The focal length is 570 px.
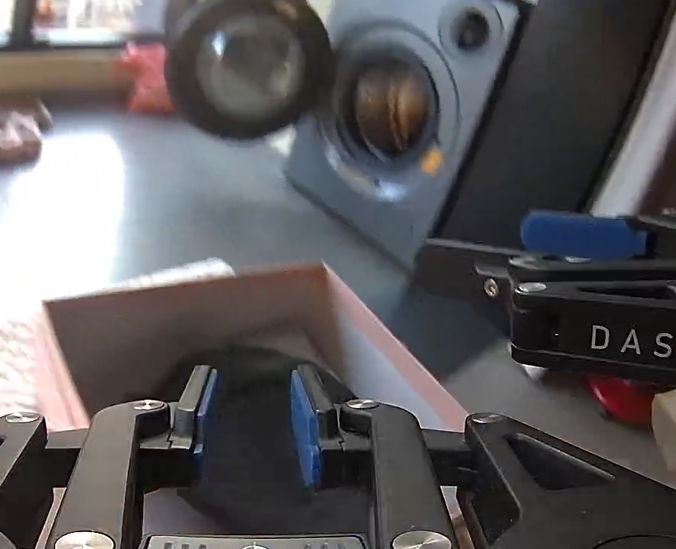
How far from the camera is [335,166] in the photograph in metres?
1.700

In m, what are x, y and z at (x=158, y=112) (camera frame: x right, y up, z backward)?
(-0.659, 0.605, -2.001)

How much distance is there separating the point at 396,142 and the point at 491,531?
1.571 metres

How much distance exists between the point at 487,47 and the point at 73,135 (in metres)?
1.287

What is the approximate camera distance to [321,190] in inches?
69.20

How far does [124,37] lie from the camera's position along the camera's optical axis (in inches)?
77.31

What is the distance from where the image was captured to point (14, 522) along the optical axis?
6.6 cm

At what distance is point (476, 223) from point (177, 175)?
2.933 feet

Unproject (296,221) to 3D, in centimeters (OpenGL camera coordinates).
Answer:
(-12.0, 15.4, -166.5)

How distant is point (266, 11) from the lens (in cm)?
144.6

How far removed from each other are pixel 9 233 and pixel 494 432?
1367mm

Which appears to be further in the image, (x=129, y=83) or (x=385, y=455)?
(x=129, y=83)

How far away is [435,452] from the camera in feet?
0.312

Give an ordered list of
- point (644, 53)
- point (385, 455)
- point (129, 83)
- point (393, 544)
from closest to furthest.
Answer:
point (393, 544) < point (385, 455) < point (644, 53) < point (129, 83)

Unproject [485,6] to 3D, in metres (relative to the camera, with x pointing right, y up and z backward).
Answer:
(0.379, 0.640, -1.259)

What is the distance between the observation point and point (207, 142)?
1.937m

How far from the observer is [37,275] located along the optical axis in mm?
1123

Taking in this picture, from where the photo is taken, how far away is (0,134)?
141.9cm

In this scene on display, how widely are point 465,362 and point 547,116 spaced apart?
23.60 inches

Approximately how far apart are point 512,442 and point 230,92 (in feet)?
5.242

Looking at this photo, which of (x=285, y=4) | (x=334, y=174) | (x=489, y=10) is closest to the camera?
(x=489, y=10)

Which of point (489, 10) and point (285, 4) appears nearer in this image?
point (489, 10)

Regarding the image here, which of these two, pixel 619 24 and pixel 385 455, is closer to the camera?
pixel 385 455
